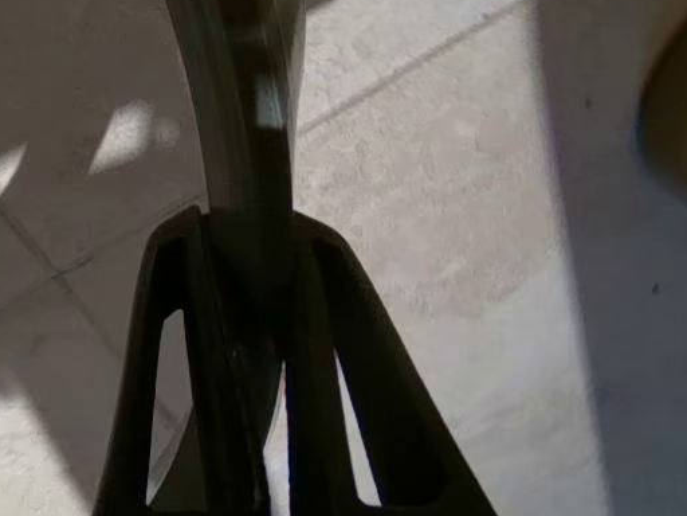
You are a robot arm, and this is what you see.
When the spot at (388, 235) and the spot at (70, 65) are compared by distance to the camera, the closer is the spot at (70, 65).
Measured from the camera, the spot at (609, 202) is sixteen inches away.
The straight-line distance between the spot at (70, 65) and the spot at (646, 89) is nine inches.
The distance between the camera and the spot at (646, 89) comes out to fourteen inches.
